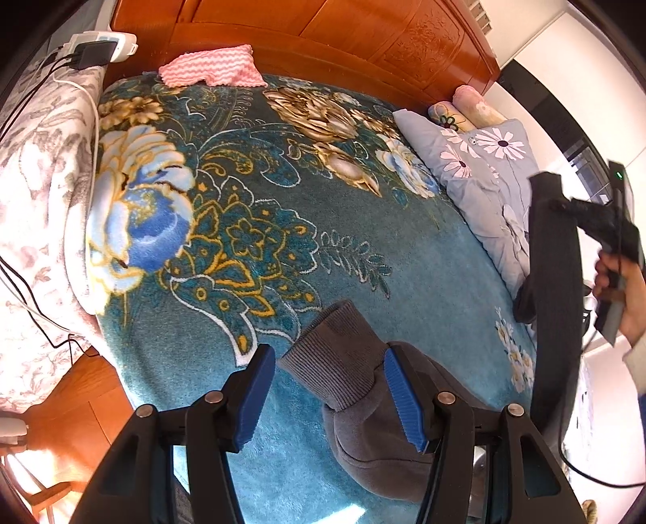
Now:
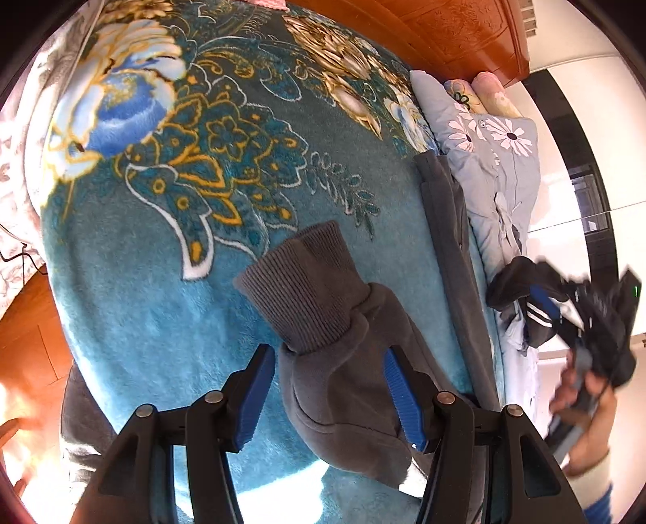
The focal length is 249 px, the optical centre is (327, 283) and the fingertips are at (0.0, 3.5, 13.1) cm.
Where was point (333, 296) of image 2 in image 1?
[356, 362]
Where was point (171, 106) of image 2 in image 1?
[191, 218]
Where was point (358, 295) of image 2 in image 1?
[378, 356]
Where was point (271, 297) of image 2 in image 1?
[308, 369]
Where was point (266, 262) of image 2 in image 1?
[300, 343]
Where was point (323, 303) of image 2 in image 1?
[349, 369]
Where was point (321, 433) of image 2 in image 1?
[363, 468]
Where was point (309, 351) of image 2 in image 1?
[343, 409]
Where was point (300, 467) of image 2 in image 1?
[352, 501]
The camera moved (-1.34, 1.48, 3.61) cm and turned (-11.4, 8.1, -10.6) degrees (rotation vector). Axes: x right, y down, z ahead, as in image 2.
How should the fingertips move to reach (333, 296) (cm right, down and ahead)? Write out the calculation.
In image 1: (356, 362)
Lens distortion: small
Corrected for the turn = (356, 362) rotated by (11.4, -8.1, 10.6) degrees = (310, 311)
Parallax in x = 310 - 333 = -23 px
Pixels from centre = 310 - 327 = -17 px
Depth = (focal length * move right - pixels from centre * move ahead) / parallax = (249 * (-1.34) - (-17) * 3.61) / (-23) = (-333.66 - (-61.37)) / (-23) = -272.29 / (-23) = 11.8 cm
Right of the camera = (x - centre x) * depth / focal length = (333 - 327) * 11.8 / 249 = 0.3 cm
Down from the camera = (y - centre y) * depth / focal length = (296 - 283) * 11.8 / 249 = 0.6 cm
Offset = (right, down, depth) - fingertips = (0.3, 0.6, 11.8) - (0.0, 3.5, 13.1) = (0.3, -2.9, -1.3) cm
Between the fingers? no
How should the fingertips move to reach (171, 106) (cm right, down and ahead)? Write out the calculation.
In image 1: (191, 218)
Lens distortion: too large to triangulate
Depth by eye ~ 12.0 cm
Right of the camera ~ -11.5 cm
Down from the camera ~ -13.0 cm
Offset = (right, down, depth) - fingertips = (-11.5, -13.0, 12.0) - (0.0, 3.5, 13.1) = (-11.5, -16.5, -1.1) cm
Between the fingers? no
